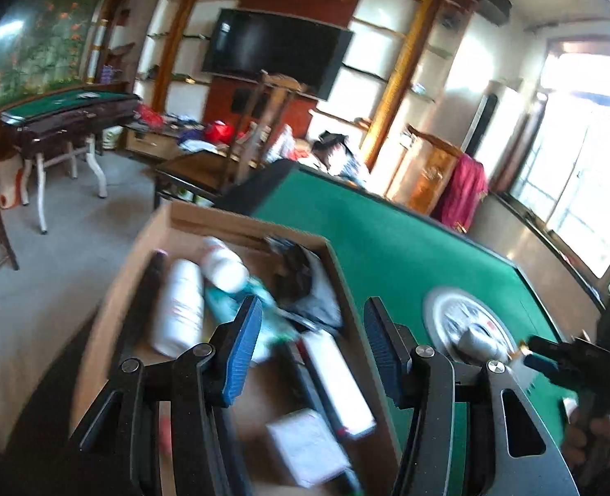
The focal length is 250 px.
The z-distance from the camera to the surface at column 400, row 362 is 7.2 cm.
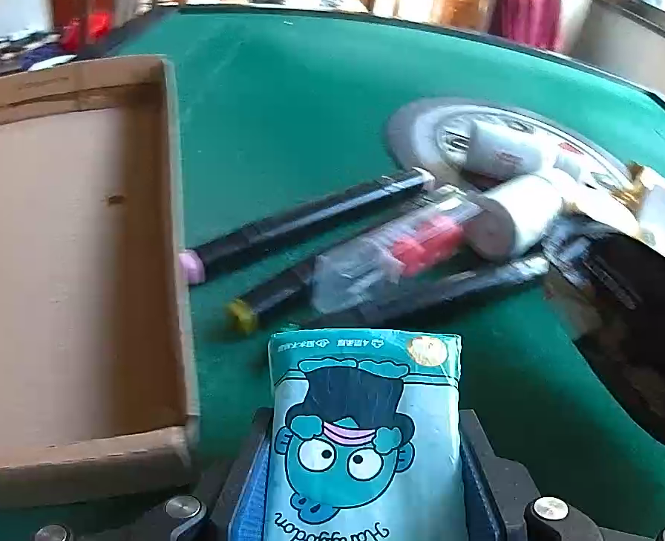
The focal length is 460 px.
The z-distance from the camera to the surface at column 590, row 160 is 32.7 cm.
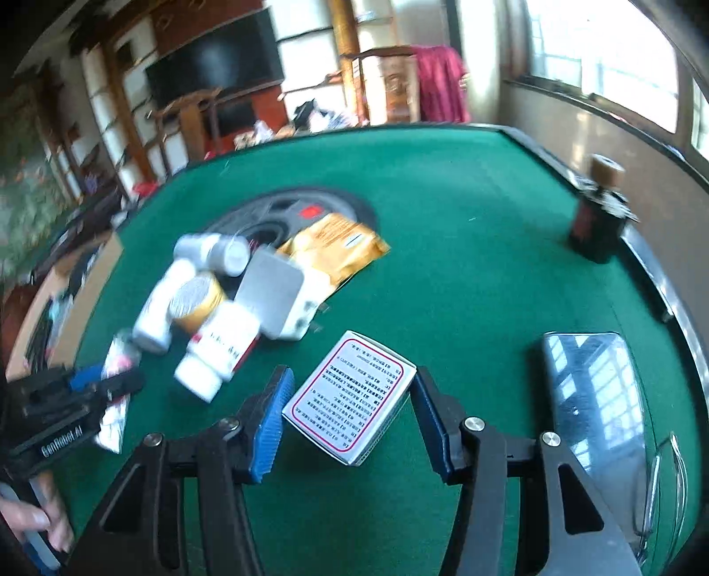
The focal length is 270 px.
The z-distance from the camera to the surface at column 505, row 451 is 6.0 cm.
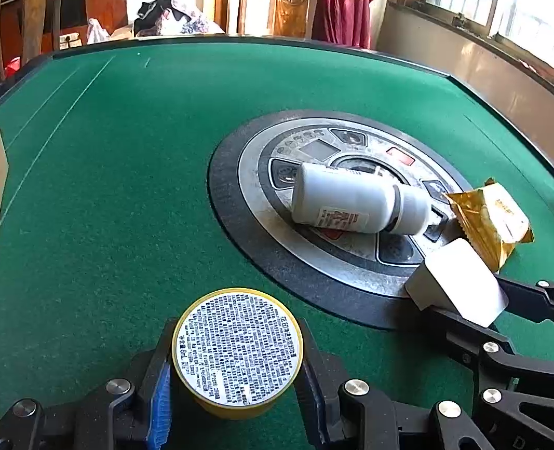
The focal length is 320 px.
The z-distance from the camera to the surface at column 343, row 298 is 15.6 cm.
